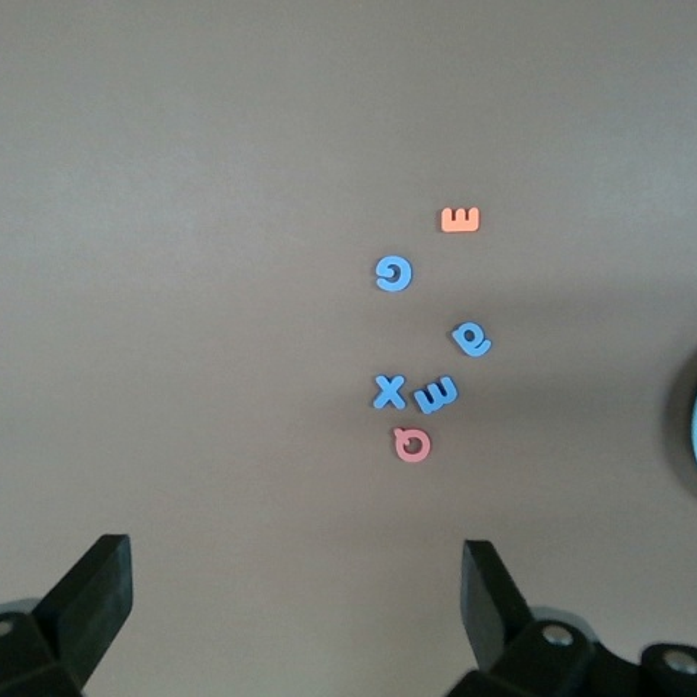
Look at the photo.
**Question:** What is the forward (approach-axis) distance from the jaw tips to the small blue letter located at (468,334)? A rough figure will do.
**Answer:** 0.36m.

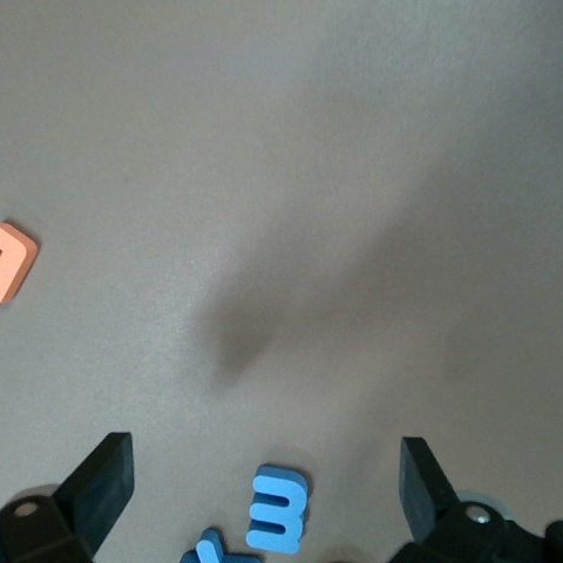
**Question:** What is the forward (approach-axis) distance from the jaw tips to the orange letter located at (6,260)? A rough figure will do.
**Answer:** 0.03m.

